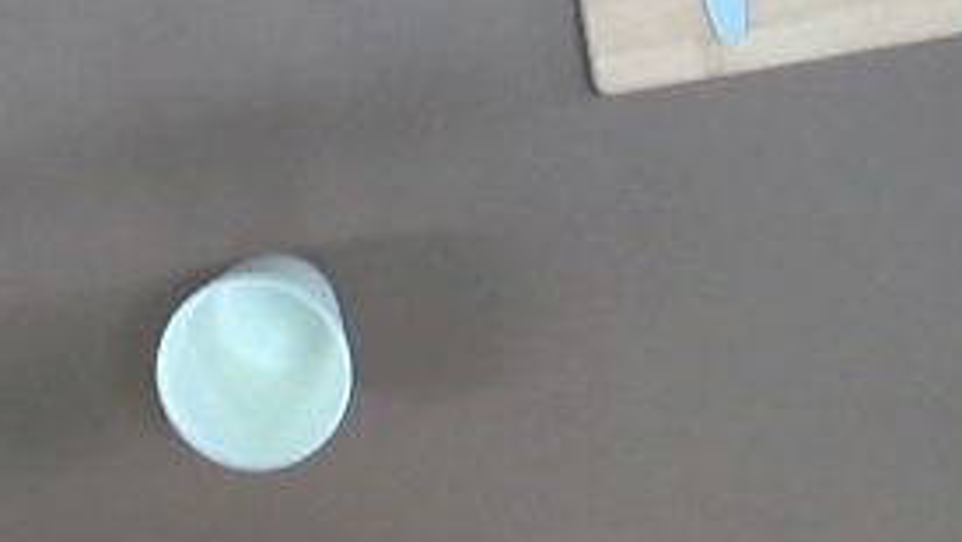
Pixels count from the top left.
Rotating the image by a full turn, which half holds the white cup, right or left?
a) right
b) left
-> b
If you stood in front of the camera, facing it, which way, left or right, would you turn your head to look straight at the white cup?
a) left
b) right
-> b
